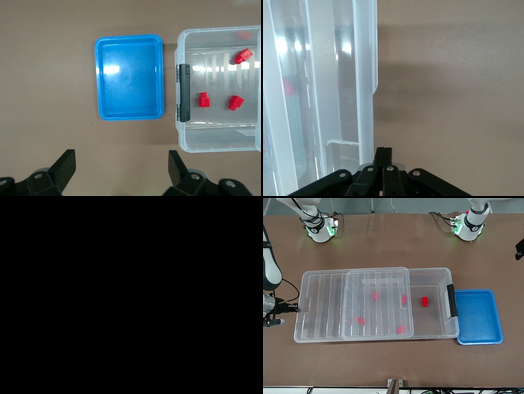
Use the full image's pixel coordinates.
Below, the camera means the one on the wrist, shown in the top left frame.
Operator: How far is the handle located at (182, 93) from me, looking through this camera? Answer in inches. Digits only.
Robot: 19.0
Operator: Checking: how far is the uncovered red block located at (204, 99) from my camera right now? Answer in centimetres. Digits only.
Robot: 61.6
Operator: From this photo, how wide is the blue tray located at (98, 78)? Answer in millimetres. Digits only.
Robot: 265
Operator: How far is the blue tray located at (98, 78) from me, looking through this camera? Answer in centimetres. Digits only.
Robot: 63.3
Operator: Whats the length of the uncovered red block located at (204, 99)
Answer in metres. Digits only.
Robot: 0.060
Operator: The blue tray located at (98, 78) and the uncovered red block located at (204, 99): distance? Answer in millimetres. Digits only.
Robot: 427
